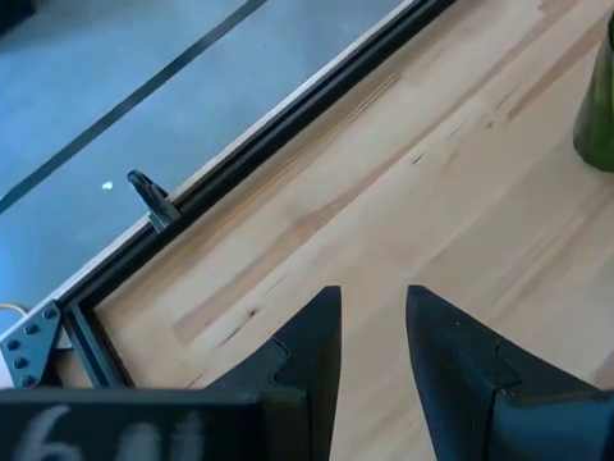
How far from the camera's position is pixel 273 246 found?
0.378m

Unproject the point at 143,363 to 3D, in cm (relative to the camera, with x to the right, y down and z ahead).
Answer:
(-14.1, 11.5, 36.9)

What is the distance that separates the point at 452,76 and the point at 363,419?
321mm

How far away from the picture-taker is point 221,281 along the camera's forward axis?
1.243ft

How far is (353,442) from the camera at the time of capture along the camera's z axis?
30.0cm

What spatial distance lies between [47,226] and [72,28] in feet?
3.407

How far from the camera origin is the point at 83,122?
5.847ft

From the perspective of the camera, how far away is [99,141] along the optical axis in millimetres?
1716

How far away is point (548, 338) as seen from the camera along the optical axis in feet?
0.948

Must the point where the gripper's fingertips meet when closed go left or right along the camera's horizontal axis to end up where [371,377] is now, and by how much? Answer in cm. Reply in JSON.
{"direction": "right", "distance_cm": 3.1}

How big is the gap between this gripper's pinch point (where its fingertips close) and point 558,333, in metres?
0.251

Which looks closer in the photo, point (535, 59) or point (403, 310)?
point (403, 310)

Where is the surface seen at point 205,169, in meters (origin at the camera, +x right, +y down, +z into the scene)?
(-0.101, -0.061, 0.424)

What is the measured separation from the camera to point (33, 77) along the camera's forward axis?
6.503 feet

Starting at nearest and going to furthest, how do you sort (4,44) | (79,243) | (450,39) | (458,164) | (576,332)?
(576,332) → (458,164) → (450,39) → (79,243) → (4,44)

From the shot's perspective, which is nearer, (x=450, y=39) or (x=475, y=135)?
(x=475, y=135)

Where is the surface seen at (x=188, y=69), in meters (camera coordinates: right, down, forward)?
(-0.479, -0.655, 1.734)

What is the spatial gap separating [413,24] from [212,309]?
1.130 feet

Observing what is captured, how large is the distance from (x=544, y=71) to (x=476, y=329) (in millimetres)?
388

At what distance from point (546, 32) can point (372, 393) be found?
374 mm

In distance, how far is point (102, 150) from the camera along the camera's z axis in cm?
169.3

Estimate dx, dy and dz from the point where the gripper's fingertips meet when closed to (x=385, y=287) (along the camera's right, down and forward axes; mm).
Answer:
(46, 27, 228)

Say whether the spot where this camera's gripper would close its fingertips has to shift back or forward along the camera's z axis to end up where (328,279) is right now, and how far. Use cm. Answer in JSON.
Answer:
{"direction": "forward", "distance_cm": 24.4}

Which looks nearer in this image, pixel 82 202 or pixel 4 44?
pixel 82 202

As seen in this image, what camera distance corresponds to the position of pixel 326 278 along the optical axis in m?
0.353

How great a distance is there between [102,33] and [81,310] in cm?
199.4

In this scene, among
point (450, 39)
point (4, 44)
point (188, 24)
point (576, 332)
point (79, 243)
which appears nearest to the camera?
point (576, 332)
